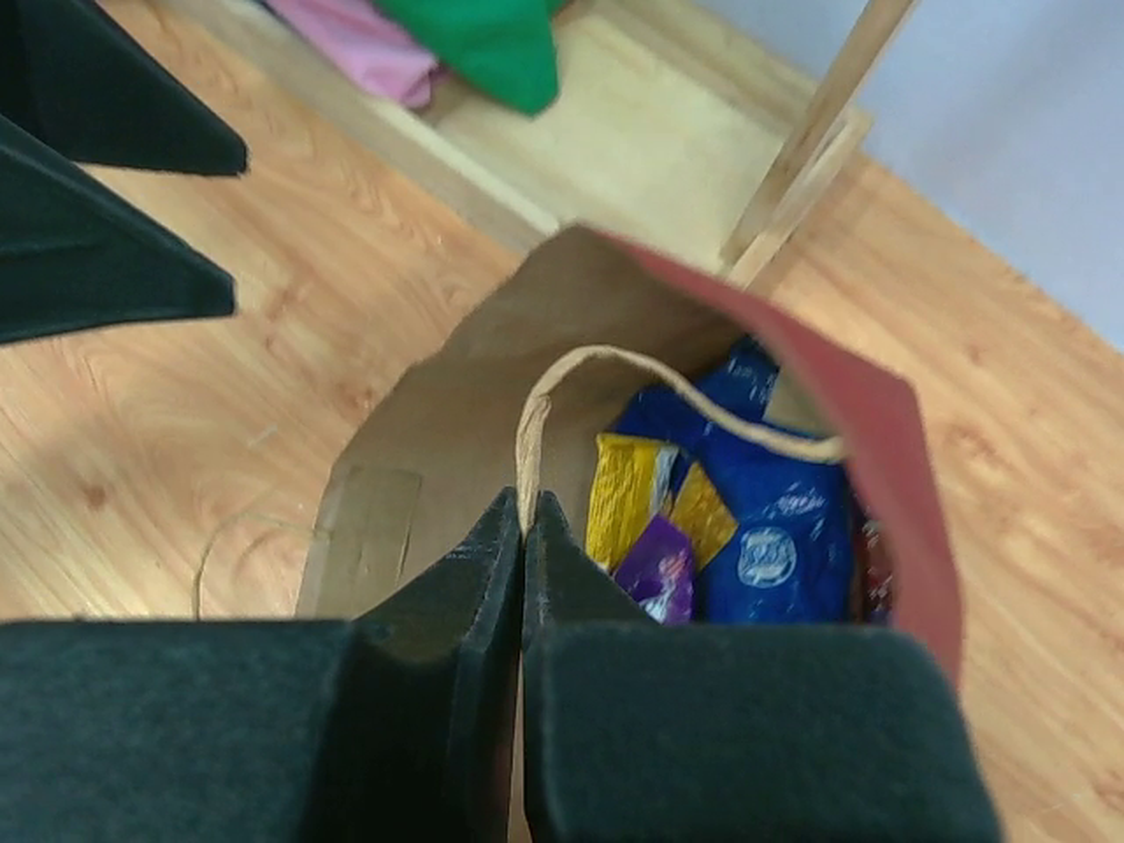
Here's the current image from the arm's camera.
In real life, the yellow packet @ x=629, y=492 is about 65 millimetres long.
The real width of the yellow packet @ x=629, y=492 is roughly 44 millimetres.
Straight-line distance, the yellow packet @ x=629, y=492 to the paper bag @ x=427, y=464: 114 millimetres.
